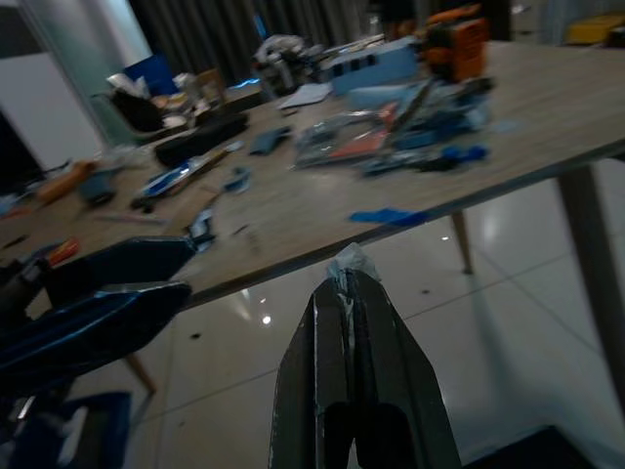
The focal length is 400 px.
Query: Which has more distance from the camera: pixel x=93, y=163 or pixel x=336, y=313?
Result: pixel x=93, y=163
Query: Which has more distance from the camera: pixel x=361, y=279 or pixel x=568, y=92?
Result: pixel x=568, y=92
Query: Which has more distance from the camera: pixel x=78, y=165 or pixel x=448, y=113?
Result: pixel x=78, y=165
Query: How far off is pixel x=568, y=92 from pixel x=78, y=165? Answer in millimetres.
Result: 852
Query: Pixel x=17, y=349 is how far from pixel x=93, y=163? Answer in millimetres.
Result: 777
